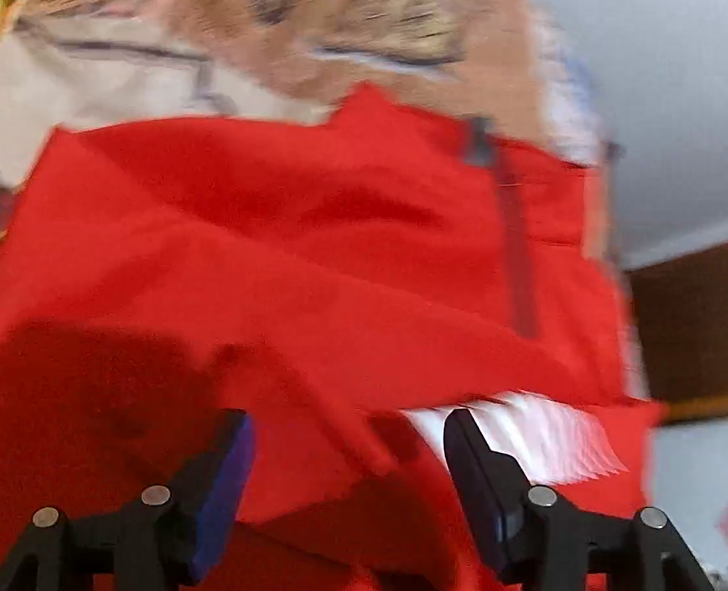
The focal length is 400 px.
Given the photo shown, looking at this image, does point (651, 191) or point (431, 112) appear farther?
point (651, 191)

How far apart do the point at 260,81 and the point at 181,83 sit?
0.059 metres

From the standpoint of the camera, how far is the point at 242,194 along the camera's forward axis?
0.190 meters

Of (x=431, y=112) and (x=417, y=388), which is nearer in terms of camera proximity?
(x=417, y=388)

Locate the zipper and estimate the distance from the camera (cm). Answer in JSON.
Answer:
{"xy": [518, 244], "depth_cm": 24.8}

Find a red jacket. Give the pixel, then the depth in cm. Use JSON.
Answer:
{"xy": [283, 264], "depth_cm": 18.7}

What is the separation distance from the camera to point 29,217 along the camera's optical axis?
0.134 metres

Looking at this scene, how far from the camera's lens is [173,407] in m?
0.143

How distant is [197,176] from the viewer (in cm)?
18.5

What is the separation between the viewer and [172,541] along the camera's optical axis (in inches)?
2.41

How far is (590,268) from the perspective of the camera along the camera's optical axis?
0.285 meters

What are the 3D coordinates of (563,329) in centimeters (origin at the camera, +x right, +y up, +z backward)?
(13.2, -2.1, -24.0)

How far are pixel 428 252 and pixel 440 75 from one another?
0.184 metres

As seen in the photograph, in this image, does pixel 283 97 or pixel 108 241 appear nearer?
pixel 108 241

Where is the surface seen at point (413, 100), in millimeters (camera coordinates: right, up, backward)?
(38, 149, -276)

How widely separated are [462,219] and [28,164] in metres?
0.258

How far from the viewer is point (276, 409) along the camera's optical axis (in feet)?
0.504

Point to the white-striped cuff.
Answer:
[551,431]

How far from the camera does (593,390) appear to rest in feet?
0.798

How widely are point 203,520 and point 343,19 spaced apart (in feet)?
1.080
